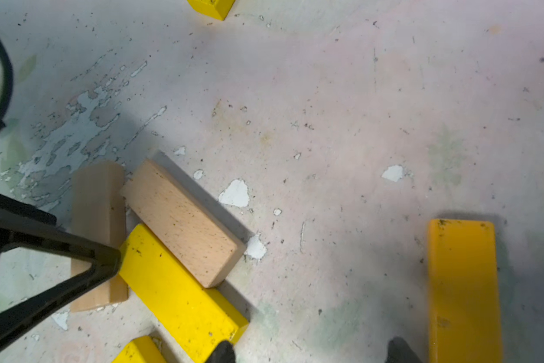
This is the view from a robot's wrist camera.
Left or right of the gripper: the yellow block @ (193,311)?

Left

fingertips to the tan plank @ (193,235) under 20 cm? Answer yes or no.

Yes

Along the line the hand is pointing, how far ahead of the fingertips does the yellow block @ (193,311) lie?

5 cm

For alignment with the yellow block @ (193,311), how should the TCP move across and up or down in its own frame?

Left by 6 cm, then down by 5 cm

